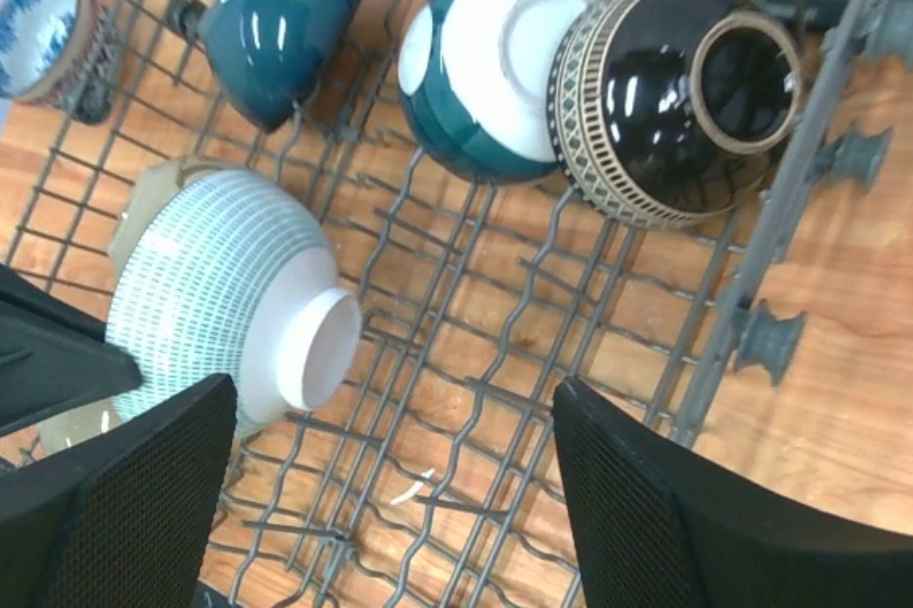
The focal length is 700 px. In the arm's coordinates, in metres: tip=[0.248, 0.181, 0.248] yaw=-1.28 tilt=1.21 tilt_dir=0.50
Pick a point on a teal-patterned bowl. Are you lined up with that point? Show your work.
Teal-patterned bowl: at (233, 307)
Spot straight below the gripper: (631, 457)
Offset right in the picture ≈ -0.089 m
Offset up in the picture ≈ 0.041 m
Picture right, in the arm's axes = (cos(yaw), sin(yaw)) = (cos(-1.28), sin(-1.28)) = (0.287, -0.958)
Picture up, in the arm's axes = (-sin(yaw), cos(yaw)) = (0.958, 0.287)
Move = offset right · picture right + offset up · picture up = -0.089 · (0.287, -0.958) + 0.041 · (0.958, 0.287) = (0.014, 0.097) m
Target = tip + move = (0.248, 0.181) + (0.014, 0.097) = (0.262, 0.278) m
Length of the move = √(0.014² + 0.097²) = 0.098 m
Lined up (within 0.02 m)? 0.098 ≥ 0.02, so no
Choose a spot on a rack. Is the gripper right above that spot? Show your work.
Rack: at (389, 549)
Spot straight below the gripper: (631, 457)
Offset right in the picture ≈ -0.139 m
Offset up in the picture ≈ -0.046 m
Picture right, in the arm's axes = (cos(yaw), sin(yaw)) = (cos(-1.28), sin(-1.28)) = (0.287, -0.958)
Picture up, in the arm's axes = (-sin(yaw), cos(yaw)) = (0.958, 0.287)
Move = offset right · picture right + offset up · picture up = -0.139 · (0.287, -0.958) + (-0.046) · (0.958, 0.287) = (-0.084, 0.120) m
Target = tip + move = (0.248, 0.181) + (-0.084, 0.120) = (0.164, 0.301) m
Length of the move = √((-0.084)² + 0.120²) = 0.146 m
Lined up (within 0.02 m)? 0.146 ≥ 0.02, so no
